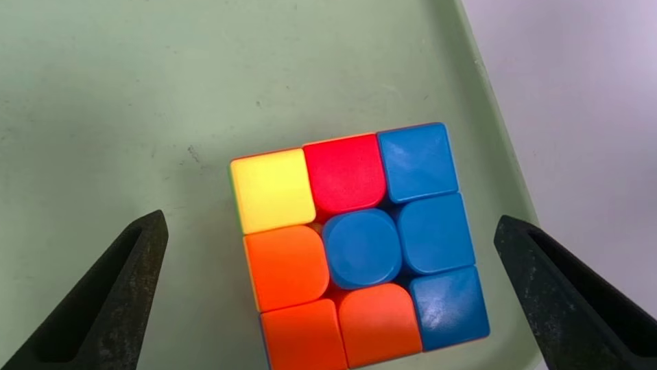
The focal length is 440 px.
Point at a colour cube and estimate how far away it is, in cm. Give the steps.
Location: (362, 255)
Edge pixels: (335, 138), (382, 361)
Apparent span = sqrt((382 - 335)^2 + (361 - 138)^2) = 228 px
Physical span ≈ 5.5 cm
Depth = focal length * physical span / apparent span = 440 * 5.5 / 228 = 10.6 cm
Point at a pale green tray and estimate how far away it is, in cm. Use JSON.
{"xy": [29, 127], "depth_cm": 15.5}
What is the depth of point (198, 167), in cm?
16.0
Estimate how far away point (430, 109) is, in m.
0.169
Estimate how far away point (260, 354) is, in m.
0.159
